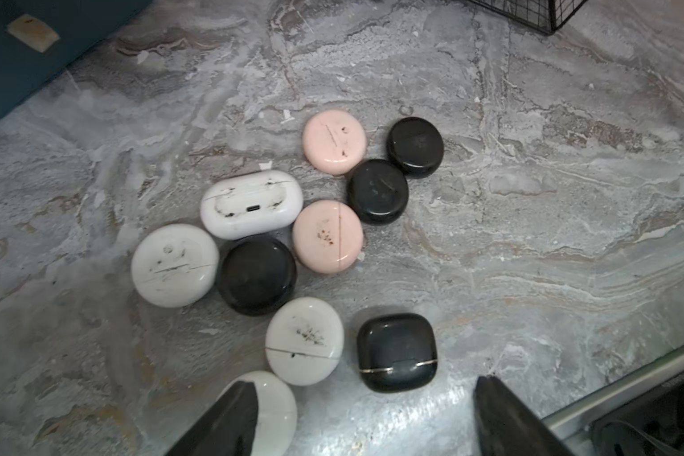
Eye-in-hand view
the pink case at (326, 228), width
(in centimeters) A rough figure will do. Approximately 5 centimeters.
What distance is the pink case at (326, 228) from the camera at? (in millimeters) The depth is 203 millimeters.
